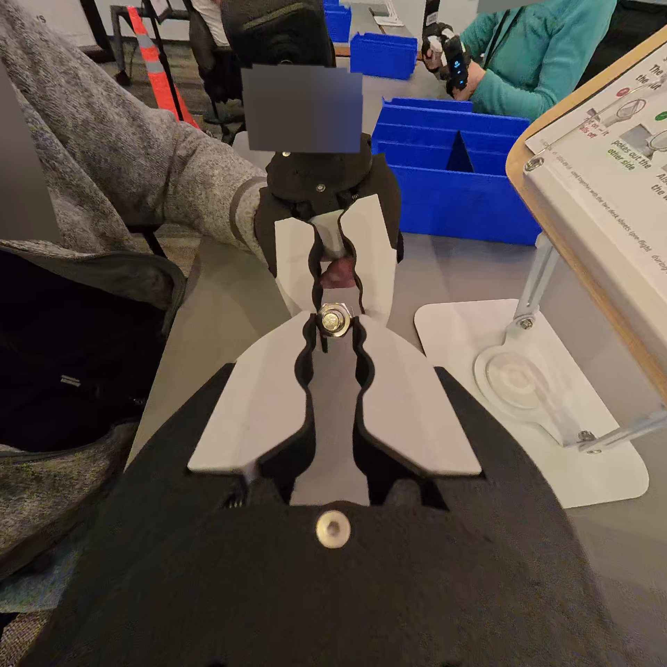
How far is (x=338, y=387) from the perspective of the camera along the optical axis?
0.289m

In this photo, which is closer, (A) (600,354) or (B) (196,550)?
(B) (196,550)

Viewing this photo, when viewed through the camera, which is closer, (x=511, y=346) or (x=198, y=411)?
(x=198, y=411)

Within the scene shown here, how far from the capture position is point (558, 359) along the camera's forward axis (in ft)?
1.043

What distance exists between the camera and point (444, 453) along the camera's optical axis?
0.068m

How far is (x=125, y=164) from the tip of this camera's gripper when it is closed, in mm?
333

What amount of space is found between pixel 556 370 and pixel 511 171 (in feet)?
0.701

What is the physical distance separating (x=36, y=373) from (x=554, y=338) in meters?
0.511

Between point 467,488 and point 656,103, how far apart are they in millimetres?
285

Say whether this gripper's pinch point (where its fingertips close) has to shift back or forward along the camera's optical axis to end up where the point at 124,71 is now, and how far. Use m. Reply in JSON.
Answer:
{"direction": "forward", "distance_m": 2.527}

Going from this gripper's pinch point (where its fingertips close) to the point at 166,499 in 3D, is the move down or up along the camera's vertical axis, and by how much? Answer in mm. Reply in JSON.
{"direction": "down", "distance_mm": 42}

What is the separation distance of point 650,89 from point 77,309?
47.5 centimetres

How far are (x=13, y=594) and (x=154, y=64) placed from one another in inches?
108.55

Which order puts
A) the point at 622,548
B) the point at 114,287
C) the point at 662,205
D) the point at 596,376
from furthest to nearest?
1. the point at 596,376
2. the point at 114,287
3. the point at 622,548
4. the point at 662,205

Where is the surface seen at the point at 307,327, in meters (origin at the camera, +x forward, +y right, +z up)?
(0.116, -0.011, 0.002)

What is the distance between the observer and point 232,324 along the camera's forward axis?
0.327 meters

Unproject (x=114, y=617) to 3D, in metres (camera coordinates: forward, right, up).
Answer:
(0.040, -0.032, -0.041)

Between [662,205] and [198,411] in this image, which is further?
[662,205]

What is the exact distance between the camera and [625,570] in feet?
0.708

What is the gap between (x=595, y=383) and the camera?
306 mm

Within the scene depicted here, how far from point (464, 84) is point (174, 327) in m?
1.114

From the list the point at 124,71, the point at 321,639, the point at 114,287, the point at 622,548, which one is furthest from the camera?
the point at 124,71

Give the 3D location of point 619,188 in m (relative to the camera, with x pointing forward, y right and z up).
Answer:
(0.176, 0.181, 0.091)

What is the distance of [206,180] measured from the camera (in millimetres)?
327

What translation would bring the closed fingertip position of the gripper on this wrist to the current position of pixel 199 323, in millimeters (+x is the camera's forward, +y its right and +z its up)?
(180, -156, 4)

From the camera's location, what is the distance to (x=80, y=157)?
27.9 cm

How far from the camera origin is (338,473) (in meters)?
0.244
